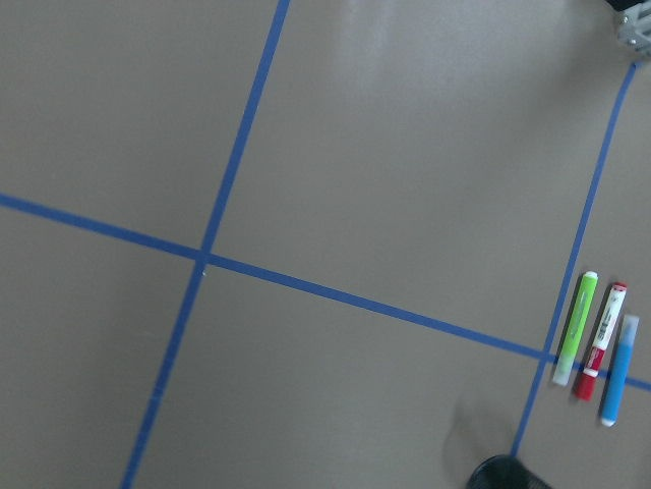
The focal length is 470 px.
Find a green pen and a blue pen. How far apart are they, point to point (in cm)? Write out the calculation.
Green pen: at (588, 282), depth ≈ 54.5 cm
Blue pen: at (629, 328), depth ≈ 56.8 cm
Difference in the image plane ≈ 8.5 cm
Depth difference = 56.8 - 54.5 = 2.3 cm
Total distance = √(difference in the image plane² + depth difference²) = √(8.5² + 2.3²) = 8.8 cm
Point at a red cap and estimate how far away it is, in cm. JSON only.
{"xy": [586, 384], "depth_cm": 55.3}
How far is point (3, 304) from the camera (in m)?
0.396
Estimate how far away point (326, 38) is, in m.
0.454
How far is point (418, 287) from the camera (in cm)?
49.8
